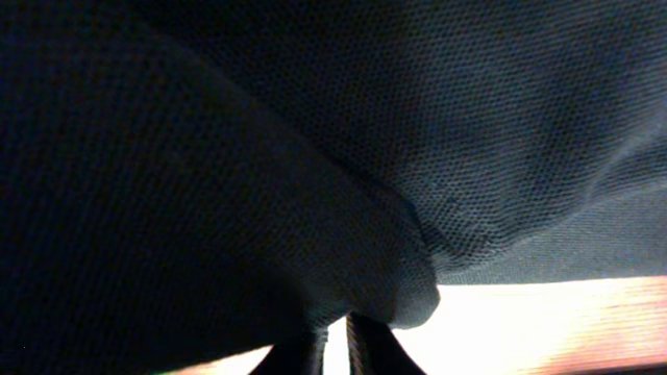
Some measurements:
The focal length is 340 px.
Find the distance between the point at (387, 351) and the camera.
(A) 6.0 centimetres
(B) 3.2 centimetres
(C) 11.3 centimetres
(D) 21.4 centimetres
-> (A) 6.0 centimetres
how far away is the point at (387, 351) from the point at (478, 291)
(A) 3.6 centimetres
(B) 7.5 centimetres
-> (B) 7.5 centimetres
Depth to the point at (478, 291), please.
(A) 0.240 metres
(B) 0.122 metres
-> (B) 0.122 metres
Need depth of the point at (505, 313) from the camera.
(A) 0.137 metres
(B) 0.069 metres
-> (A) 0.137 metres
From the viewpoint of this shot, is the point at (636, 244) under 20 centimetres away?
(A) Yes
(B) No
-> (A) Yes
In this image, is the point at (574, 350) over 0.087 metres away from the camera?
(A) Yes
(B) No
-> (A) Yes
